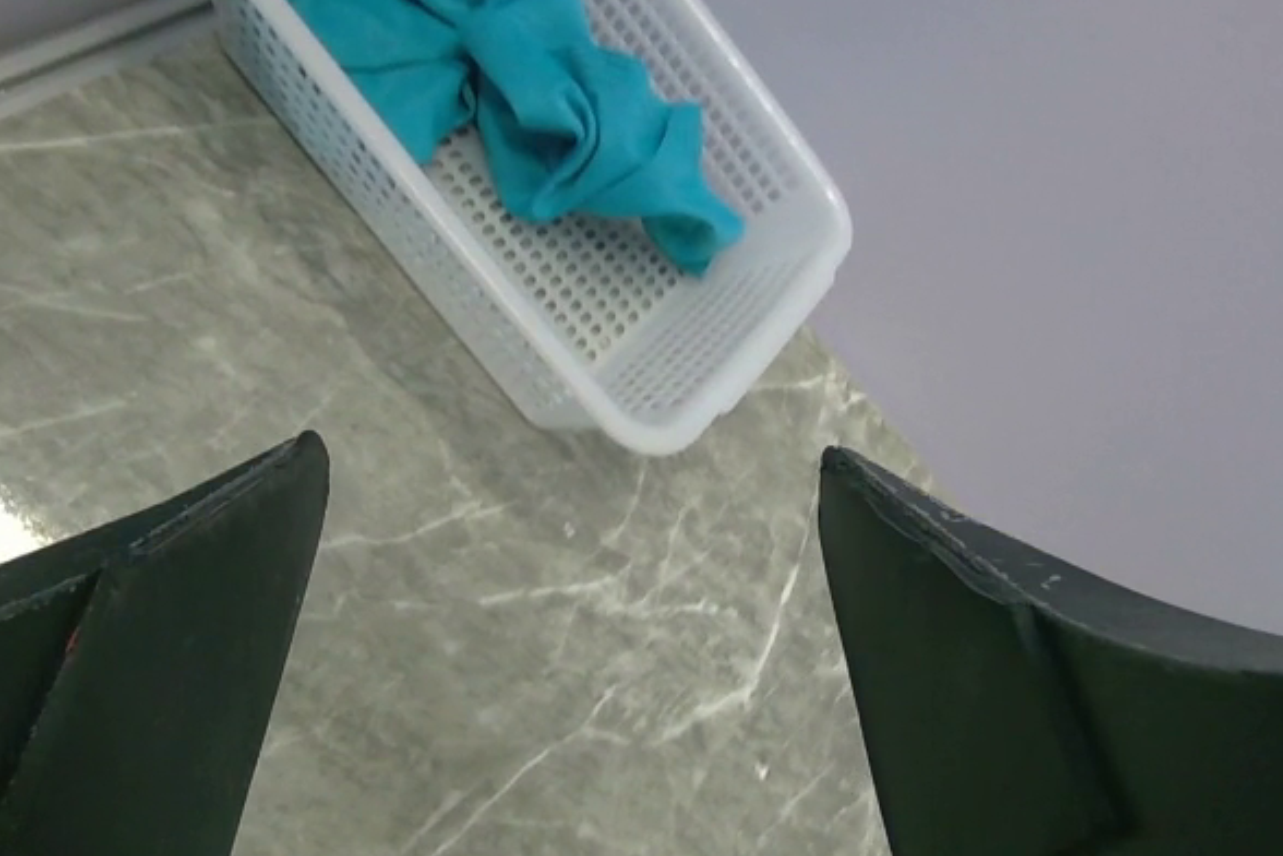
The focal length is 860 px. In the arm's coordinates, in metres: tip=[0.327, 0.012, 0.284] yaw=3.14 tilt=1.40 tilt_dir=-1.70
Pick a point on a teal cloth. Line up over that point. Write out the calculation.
Teal cloth: pixel (454, 29)
Going straight down, the gripper lands at: (197, 650)
Error right in the picture ~ 0.057 m
Error up in the picture ~ 0.352 m
Picture right, in the arm's axes = (cos(yaw), sin(yaw)) = (cos(3.14), sin(3.14)) = (-1.000, 0.002)
Picture up, in the arm's axes = (-sin(yaw), cos(yaw)) = (-0.002, -1.000)
Move = error right * picture right + error up * picture up = 0.057 * (-1.000, 0.002) + 0.352 * (-0.002, -1.000) = (-0.058, -0.352) m
New position = tip + move = (0.327, 0.012) + (-0.058, -0.352) = (0.269, -0.340) m
Length of the move = sqrt((-0.058)**2 + (-0.352)**2) = 0.357 m
Lined up already (within 0.02 m)? 0.357 >= 0.02, so no
